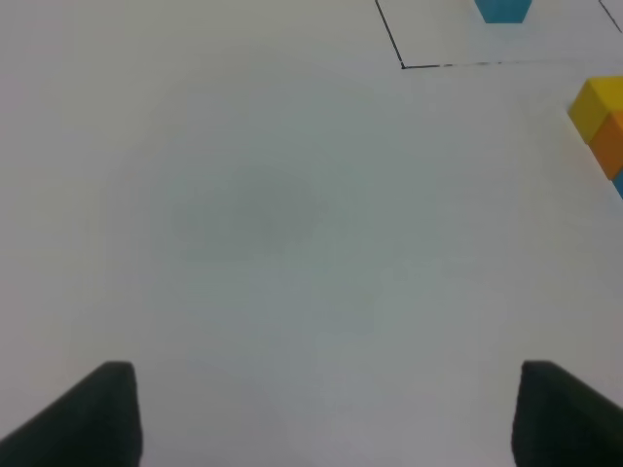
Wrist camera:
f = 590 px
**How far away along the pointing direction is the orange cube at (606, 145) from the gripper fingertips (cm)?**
about 35.5 cm

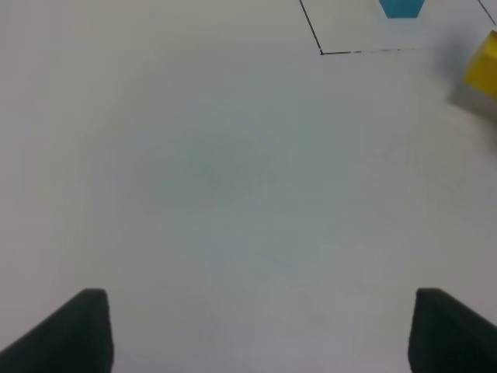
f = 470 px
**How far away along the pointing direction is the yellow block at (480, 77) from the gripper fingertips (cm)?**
about 36.7 cm

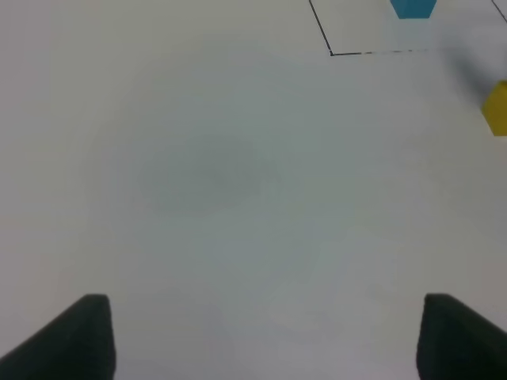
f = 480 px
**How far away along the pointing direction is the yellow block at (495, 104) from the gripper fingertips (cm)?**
about 36.0 cm

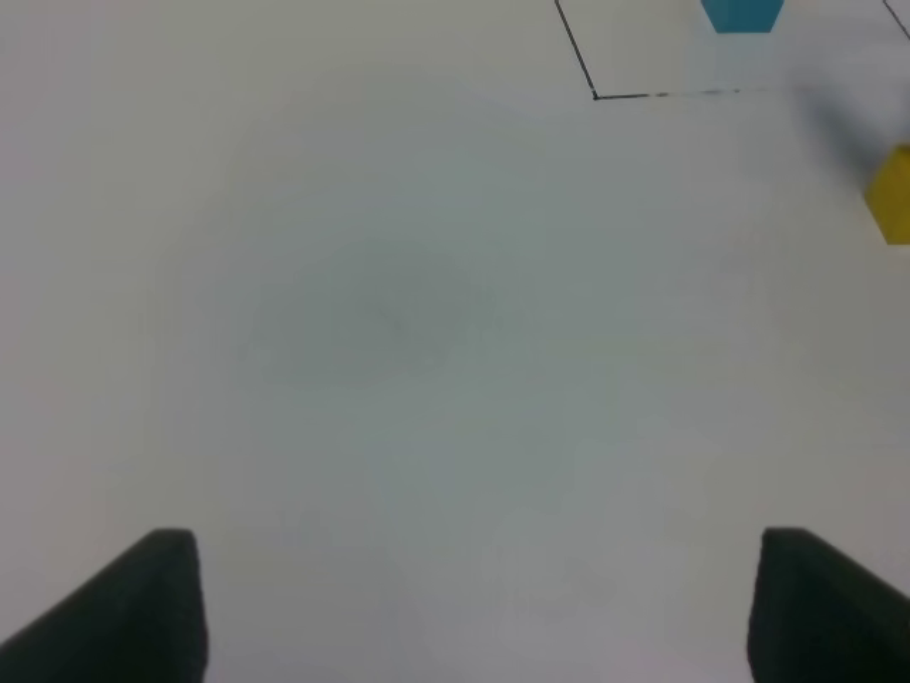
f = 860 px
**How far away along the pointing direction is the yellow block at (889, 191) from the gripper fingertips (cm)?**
about 35.9 cm

